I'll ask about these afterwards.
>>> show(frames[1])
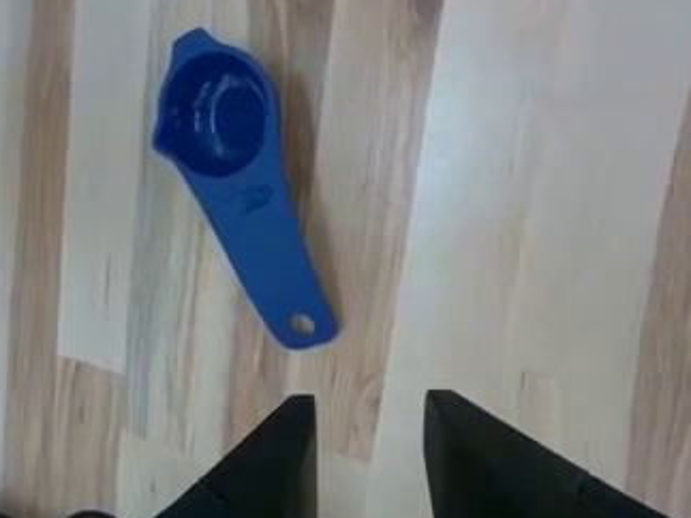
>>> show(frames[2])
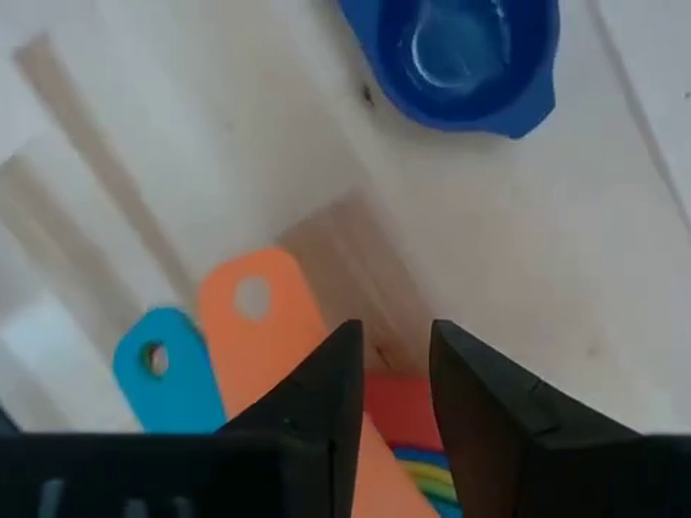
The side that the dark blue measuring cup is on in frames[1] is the left.
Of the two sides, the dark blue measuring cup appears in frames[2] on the right.
